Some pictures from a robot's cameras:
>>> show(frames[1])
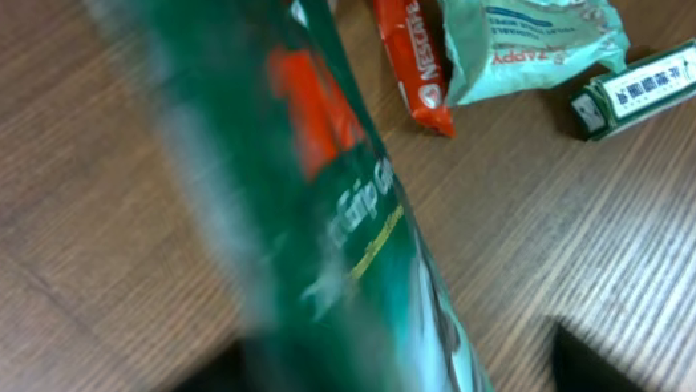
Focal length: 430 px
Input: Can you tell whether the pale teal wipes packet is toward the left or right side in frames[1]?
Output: right
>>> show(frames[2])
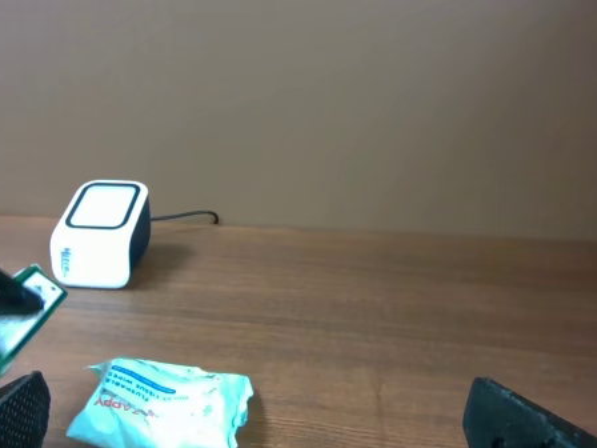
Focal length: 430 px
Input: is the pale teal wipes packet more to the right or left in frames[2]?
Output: left
